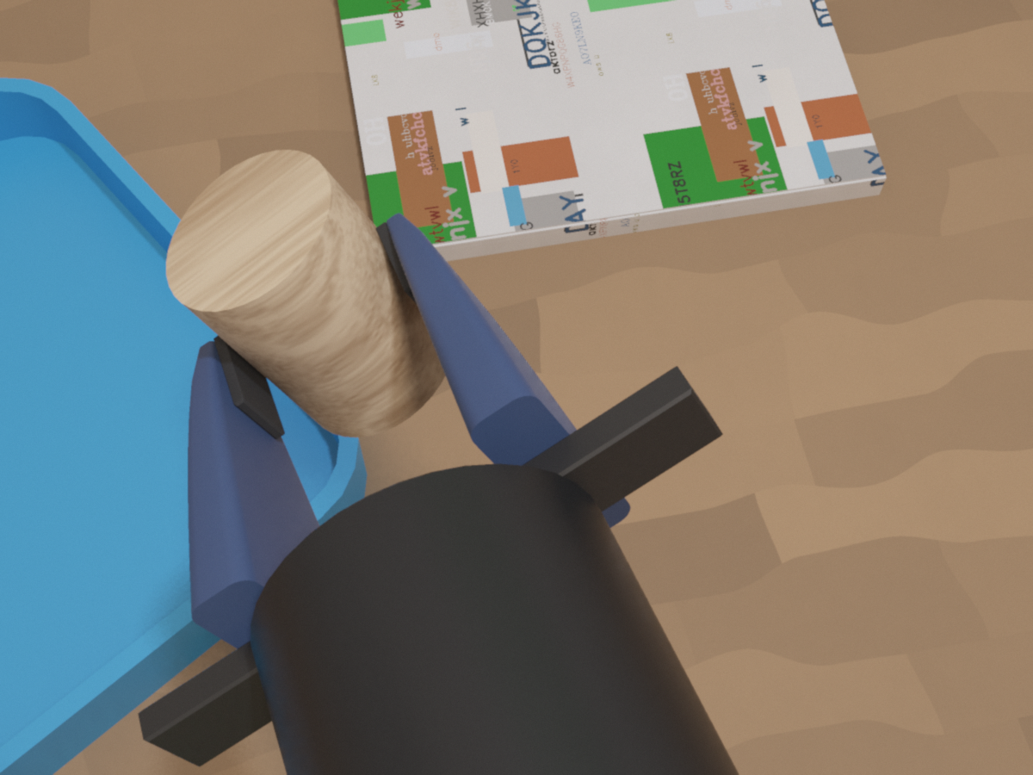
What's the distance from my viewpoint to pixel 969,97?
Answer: 60.5 centimeters
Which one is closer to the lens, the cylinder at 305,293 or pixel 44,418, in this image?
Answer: The cylinder at 305,293
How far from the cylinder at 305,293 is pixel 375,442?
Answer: 29.5 centimeters
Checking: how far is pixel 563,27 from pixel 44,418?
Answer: 27.1 centimeters
